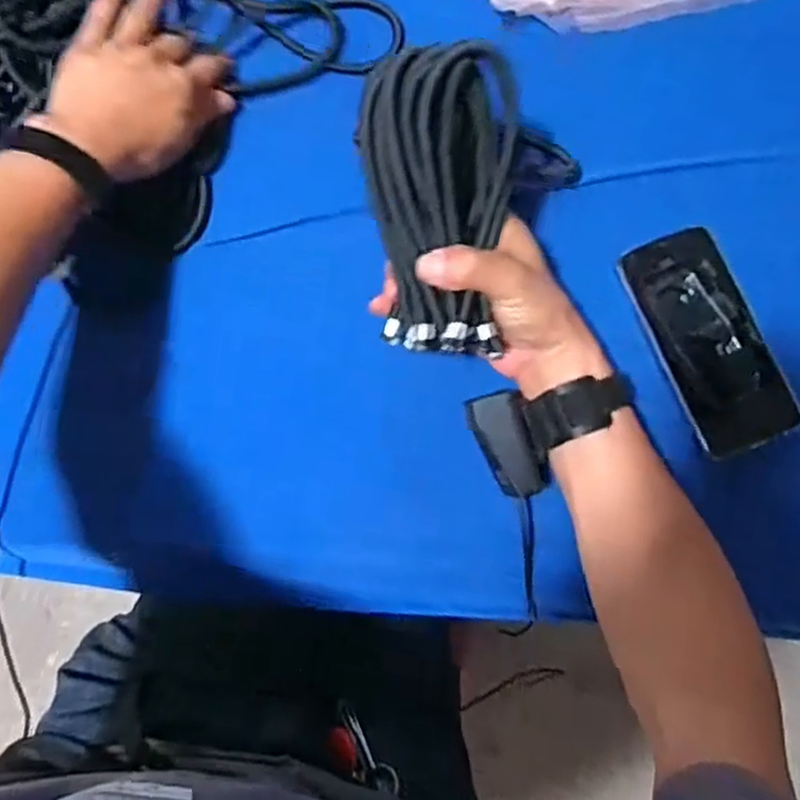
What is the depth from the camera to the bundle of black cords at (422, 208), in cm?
42.4
